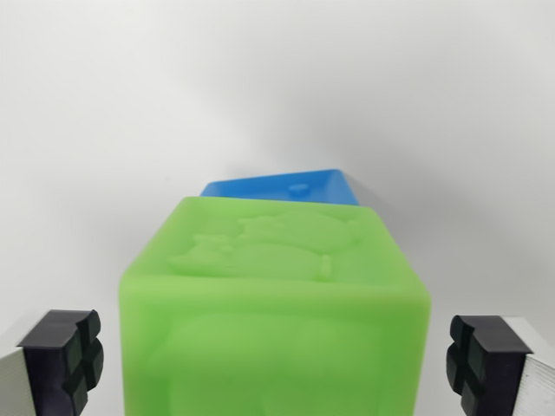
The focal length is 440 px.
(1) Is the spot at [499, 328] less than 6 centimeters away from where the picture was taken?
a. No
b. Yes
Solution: a
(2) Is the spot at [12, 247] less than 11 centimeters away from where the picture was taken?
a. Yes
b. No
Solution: b
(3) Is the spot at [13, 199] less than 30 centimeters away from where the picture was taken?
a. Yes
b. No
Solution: a
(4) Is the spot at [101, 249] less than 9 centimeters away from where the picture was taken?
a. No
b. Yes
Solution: a
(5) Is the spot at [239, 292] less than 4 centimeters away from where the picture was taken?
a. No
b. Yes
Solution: a
